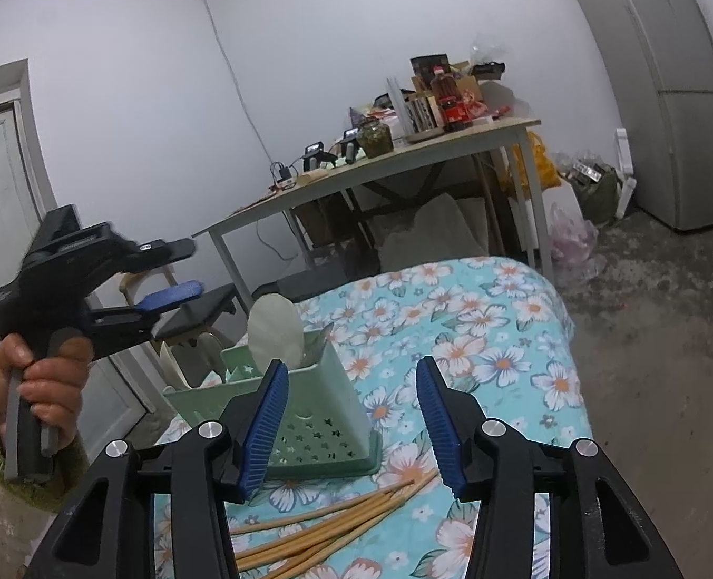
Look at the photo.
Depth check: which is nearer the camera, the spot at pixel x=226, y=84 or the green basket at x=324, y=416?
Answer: The green basket at x=324, y=416.
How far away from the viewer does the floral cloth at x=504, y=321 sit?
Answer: 39.1 cm.
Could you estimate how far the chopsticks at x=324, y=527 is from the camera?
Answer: 22.8 cm.
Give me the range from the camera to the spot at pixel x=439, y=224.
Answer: 136.4 cm.
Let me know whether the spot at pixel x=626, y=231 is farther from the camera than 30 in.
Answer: Yes.
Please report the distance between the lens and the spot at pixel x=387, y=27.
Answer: 156.1 cm.
